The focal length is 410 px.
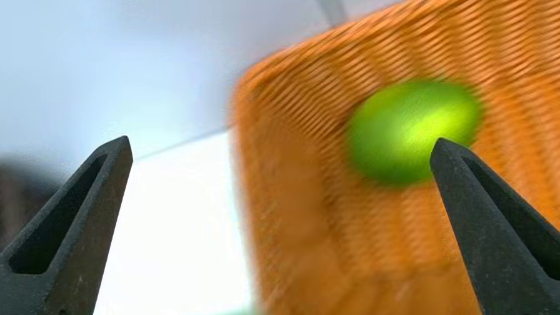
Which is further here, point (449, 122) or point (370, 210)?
point (370, 210)

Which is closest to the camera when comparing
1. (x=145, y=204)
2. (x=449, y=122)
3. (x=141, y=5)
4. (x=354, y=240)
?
(x=141, y=5)

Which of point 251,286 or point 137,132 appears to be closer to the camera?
point 251,286

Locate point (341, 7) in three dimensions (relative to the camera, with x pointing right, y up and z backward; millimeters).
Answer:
(38, 94, -262)

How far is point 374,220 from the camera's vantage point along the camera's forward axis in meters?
0.308

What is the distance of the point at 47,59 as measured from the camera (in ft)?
0.835

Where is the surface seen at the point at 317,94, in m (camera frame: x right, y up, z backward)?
(0.027, 0.047, -0.308)

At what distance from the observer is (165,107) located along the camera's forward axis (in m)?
0.335

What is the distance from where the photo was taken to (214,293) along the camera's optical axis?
0.350 m

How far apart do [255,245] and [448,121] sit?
138 millimetres

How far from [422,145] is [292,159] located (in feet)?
0.301

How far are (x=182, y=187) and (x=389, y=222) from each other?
0.648 ft

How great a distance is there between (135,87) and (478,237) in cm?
26.5

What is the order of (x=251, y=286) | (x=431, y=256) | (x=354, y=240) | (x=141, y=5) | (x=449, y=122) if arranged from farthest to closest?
(x=251, y=286), (x=354, y=240), (x=431, y=256), (x=449, y=122), (x=141, y=5)

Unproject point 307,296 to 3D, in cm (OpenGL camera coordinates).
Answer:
(1.7, -8.8, -25.6)

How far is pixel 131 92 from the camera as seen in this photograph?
304mm

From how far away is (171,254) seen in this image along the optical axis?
379 mm

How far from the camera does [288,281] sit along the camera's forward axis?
9.81 inches

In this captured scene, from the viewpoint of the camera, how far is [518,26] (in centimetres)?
27.2

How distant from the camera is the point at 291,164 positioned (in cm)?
29.8

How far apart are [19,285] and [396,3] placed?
258 millimetres

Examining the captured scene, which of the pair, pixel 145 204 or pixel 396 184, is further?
pixel 145 204
